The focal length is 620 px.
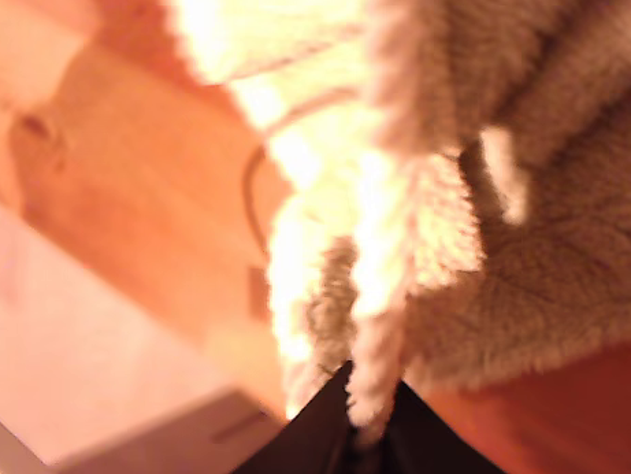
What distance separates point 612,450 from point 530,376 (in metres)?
0.03

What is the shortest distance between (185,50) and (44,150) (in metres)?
0.09

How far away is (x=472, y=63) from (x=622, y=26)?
0.098ft

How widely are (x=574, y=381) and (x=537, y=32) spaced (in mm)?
83

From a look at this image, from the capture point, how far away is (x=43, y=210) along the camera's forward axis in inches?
10.40

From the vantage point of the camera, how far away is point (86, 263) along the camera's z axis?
0.840ft

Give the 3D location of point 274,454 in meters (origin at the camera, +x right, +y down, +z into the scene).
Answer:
(-0.006, 0.032, 0.092)

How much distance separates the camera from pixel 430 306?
0.15m

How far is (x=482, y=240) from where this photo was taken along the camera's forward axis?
149 millimetres

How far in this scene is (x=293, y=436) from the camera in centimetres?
9.7

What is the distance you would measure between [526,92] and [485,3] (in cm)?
2.1

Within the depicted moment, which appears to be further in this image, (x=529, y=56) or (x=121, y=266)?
(x=121, y=266)

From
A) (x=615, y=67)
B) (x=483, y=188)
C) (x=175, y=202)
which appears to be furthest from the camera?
(x=175, y=202)

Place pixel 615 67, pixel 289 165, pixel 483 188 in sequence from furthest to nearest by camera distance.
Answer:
1. pixel 289 165
2. pixel 483 188
3. pixel 615 67

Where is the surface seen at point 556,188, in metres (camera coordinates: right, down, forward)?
(0.055, -0.011, 0.138)

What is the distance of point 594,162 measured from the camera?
13.3 cm

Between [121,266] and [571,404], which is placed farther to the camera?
[121,266]

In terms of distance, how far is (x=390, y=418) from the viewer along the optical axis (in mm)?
103

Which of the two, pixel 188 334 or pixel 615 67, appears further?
pixel 188 334

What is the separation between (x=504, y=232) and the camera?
0.15m

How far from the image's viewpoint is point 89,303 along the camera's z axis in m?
0.26

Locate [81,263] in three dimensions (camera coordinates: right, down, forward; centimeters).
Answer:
(-9.4, 1.1, 25.8)
